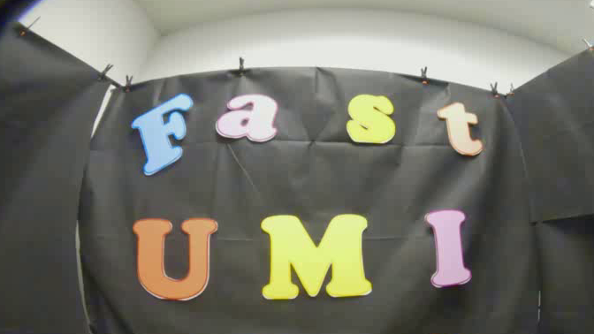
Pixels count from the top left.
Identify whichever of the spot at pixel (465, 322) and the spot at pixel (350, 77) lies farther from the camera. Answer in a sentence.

Between the spot at pixel (465, 322) and the spot at pixel (350, 77), the one lying at greater depth is the spot at pixel (350, 77).

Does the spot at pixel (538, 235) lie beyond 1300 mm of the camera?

no

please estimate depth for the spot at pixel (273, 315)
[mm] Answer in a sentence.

Seen from the camera, the spot at pixel (273, 315) lies at a depth of 752 mm.

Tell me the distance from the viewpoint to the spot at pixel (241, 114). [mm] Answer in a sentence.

Along the camera's viewing axis, the spot at pixel (241, 114) is 1099 mm out.

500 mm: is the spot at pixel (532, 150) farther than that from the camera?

yes

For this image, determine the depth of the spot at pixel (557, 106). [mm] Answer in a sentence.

The spot at pixel (557, 106) has a depth from the camera of 782 mm.

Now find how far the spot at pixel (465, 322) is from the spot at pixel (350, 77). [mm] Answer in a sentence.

Between the spot at pixel (350, 77) and the spot at pixel (465, 322), the distance is 1209 mm.

